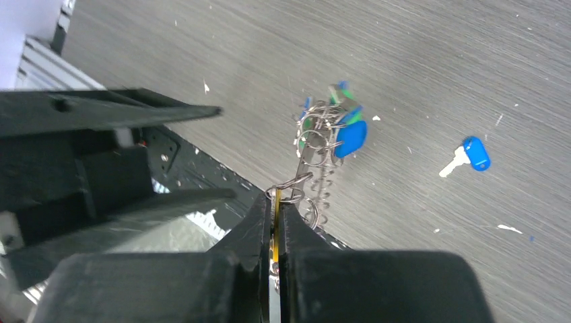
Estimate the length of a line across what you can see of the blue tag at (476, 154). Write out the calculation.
Real span ~ 4.9 cm
Opposite edges: (469, 137), (484, 169)
Span in pixels = sqrt((484 - 469)**2 + (169 - 137)**2) = 35 px
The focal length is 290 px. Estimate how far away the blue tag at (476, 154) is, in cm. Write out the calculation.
Depth = focal length * real span / span in pixels = 290 * 4.9 / 35 = 40.6 cm
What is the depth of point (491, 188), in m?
0.390
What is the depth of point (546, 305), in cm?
39.3
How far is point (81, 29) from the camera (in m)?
0.549
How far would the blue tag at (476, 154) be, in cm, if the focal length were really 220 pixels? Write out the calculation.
Depth = focal length * real span / span in pixels = 220 * 4.9 / 35 = 30.8 cm
